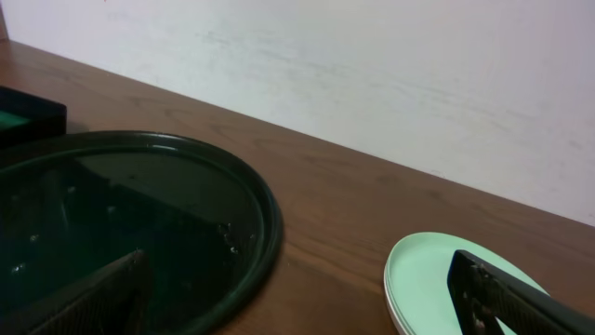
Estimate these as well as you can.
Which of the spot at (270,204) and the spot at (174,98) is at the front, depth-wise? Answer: The spot at (270,204).
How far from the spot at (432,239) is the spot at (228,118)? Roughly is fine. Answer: 44 cm.
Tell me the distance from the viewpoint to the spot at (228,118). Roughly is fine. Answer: 63 cm.
